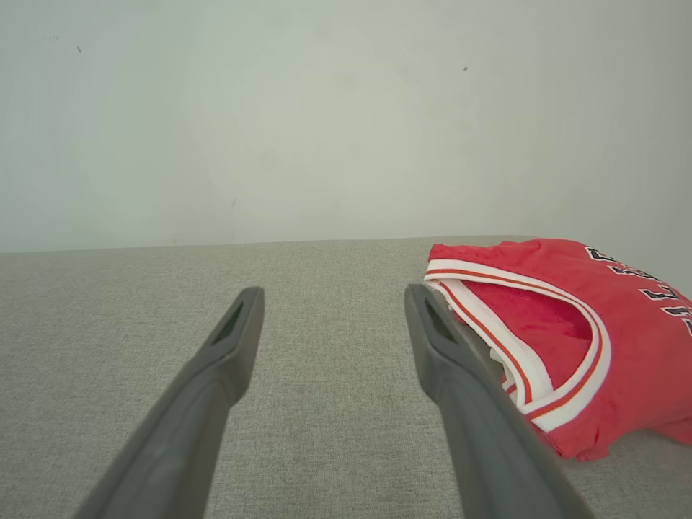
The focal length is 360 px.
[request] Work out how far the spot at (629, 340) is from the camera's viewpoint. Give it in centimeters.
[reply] 21.3 cm
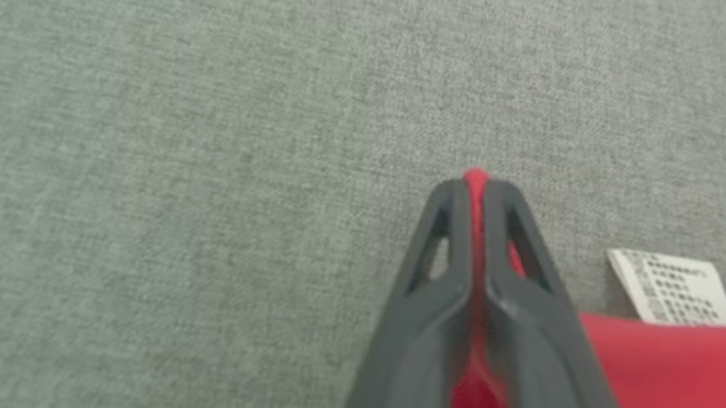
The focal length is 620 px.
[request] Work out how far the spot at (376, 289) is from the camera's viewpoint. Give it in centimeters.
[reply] 11.6 cm
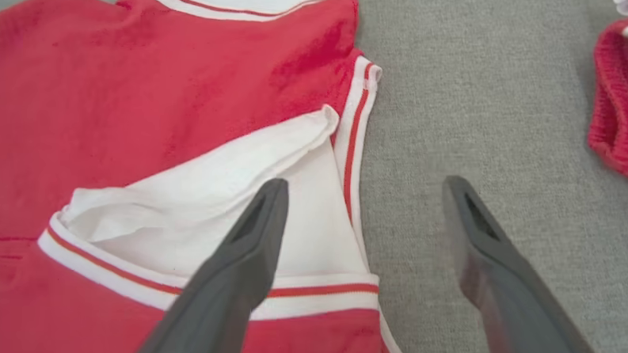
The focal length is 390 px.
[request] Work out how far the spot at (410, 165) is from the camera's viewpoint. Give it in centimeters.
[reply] 20.0 cm
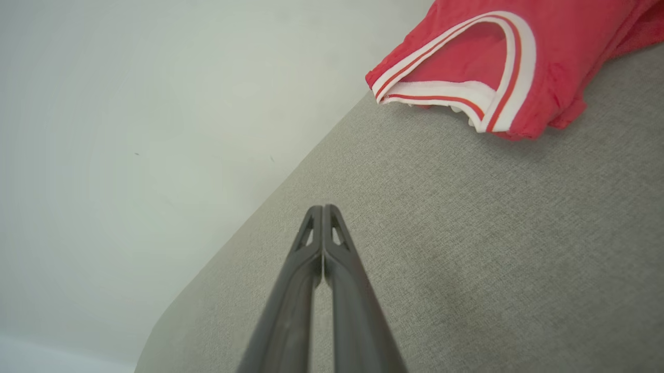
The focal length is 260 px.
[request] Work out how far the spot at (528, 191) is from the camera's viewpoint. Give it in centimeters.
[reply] 16.7 cm
